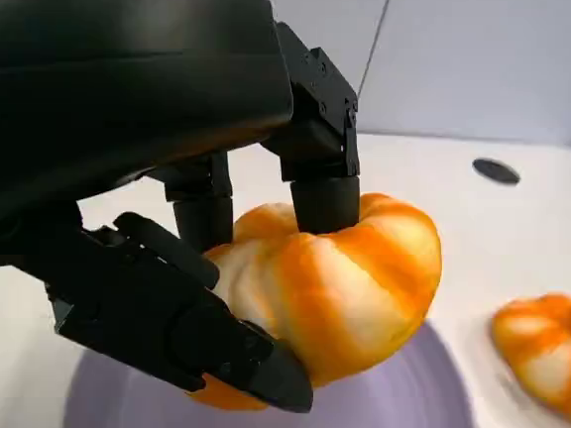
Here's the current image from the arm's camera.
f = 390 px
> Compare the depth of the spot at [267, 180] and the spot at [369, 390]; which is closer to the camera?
The spot at [369, 390] is in front.
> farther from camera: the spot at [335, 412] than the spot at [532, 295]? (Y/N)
N
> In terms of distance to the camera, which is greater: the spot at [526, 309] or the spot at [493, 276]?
The farther one is the spot at [493, 276].
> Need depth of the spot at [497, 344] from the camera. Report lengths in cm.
The spot at [497, 344] sits about 25.2 cm away.
